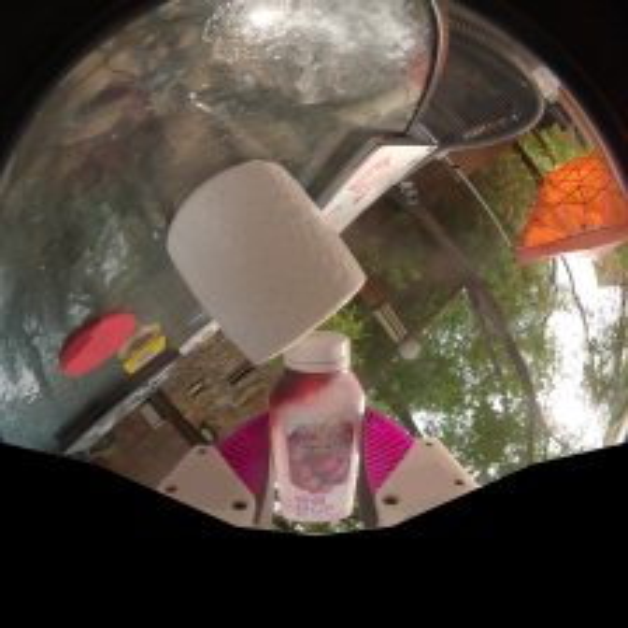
Let me know the depth of the white cup.
110mm
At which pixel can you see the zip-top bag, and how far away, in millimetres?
no zip-top bag in this image
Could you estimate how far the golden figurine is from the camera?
not in this picture
